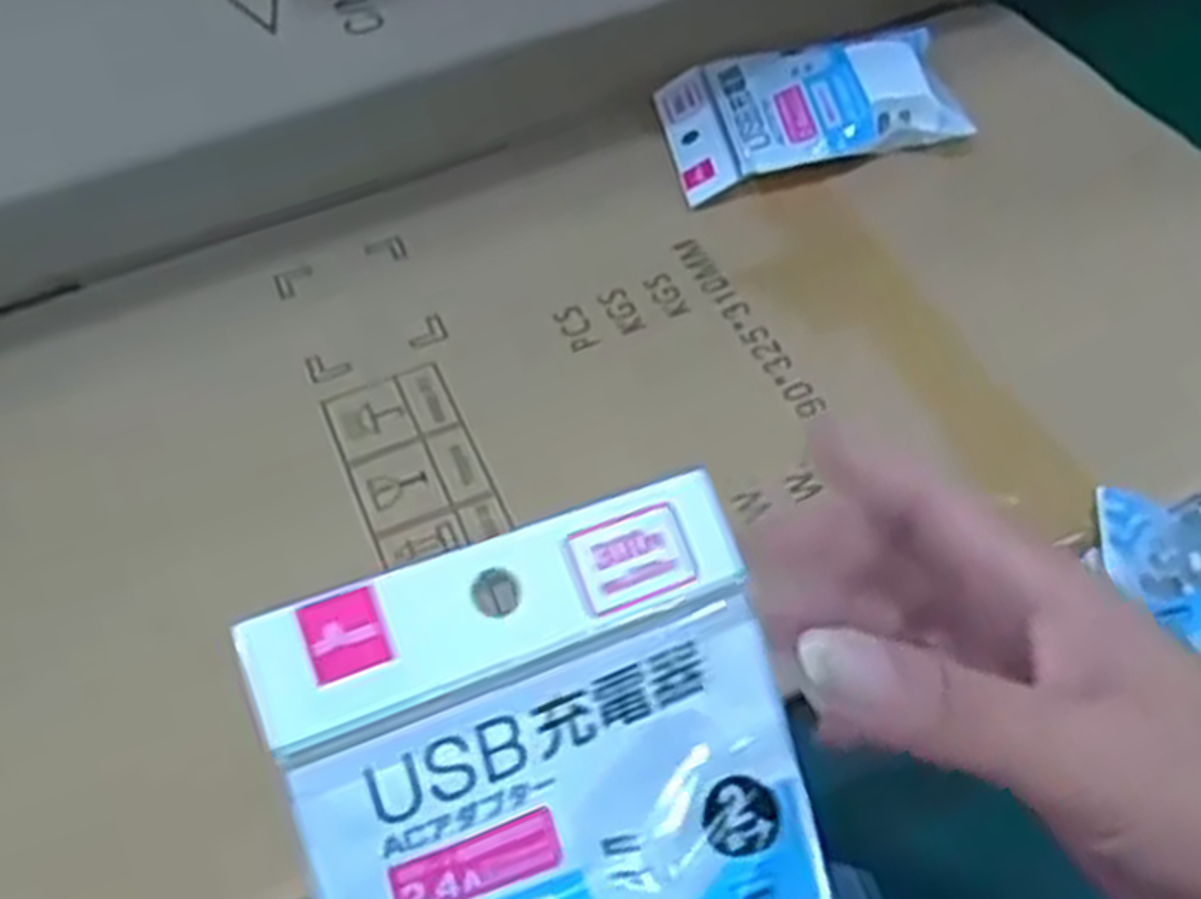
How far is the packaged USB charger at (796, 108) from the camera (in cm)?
62.4
